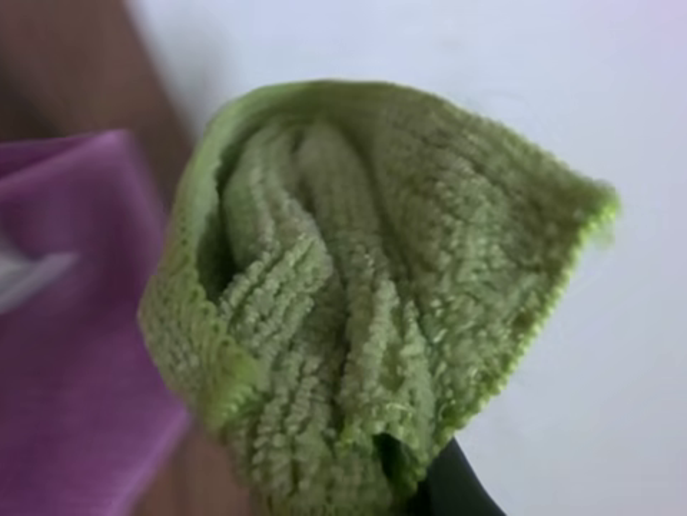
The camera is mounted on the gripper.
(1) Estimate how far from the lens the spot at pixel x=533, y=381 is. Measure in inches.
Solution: 13.4 in.
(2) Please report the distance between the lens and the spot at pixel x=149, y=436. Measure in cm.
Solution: 19.2 cm.
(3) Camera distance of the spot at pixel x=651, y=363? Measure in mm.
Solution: 312 mm.
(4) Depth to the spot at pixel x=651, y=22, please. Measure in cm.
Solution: 21.3 cm.
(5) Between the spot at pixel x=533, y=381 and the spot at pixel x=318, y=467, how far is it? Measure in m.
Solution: 0.323 m.
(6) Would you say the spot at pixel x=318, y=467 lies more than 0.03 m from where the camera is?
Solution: Yep.
